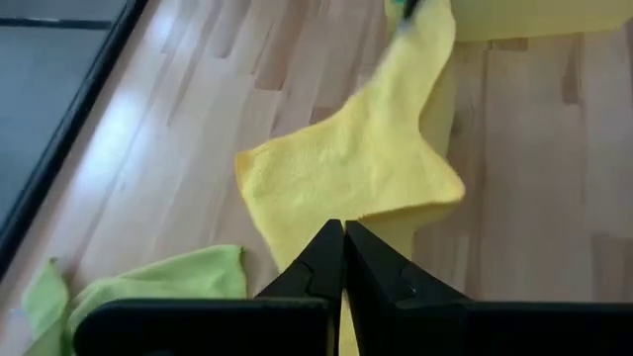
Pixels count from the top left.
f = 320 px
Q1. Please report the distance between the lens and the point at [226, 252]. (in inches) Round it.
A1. approximately 13 inches

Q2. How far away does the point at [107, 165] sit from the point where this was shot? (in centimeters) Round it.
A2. approximately 40 centimeters

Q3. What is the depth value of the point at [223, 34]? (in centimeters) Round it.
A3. approximately 44 centimeters

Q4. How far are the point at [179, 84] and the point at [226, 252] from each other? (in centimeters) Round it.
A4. approximately 24 centimeters

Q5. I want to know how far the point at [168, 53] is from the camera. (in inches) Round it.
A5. approximately 18 inches

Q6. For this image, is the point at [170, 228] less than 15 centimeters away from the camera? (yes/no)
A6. no

